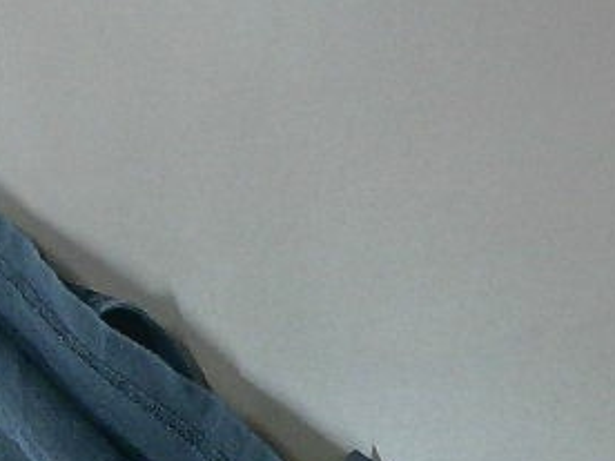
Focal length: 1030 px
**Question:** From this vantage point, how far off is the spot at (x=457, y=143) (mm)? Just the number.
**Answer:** 365

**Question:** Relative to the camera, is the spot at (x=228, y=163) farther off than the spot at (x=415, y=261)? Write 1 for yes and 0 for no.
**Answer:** 1

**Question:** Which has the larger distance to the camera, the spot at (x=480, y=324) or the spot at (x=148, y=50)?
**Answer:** spot at (x=148, y=50)

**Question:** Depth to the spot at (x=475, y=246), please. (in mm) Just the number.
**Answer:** 354

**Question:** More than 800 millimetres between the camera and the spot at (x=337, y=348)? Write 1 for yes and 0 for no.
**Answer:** 0

